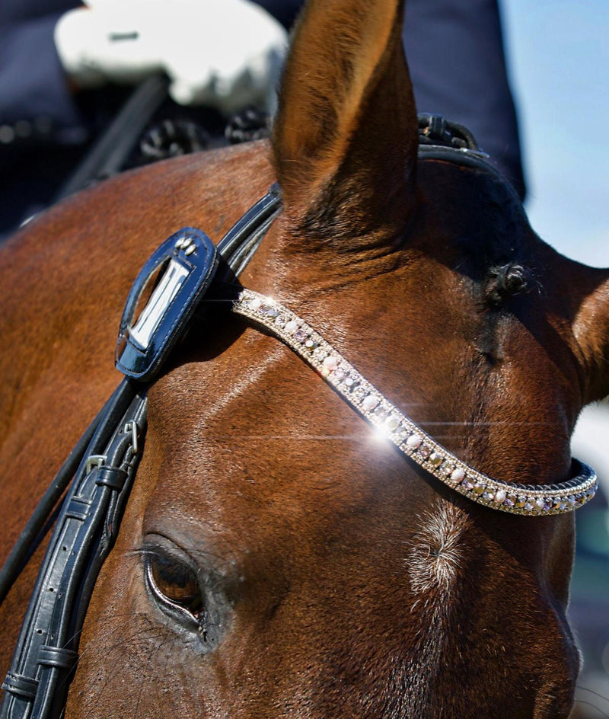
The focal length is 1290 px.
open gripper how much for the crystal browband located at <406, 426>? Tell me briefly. 1.6 cm or so.
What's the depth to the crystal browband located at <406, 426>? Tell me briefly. Depth: 75.6 cm.
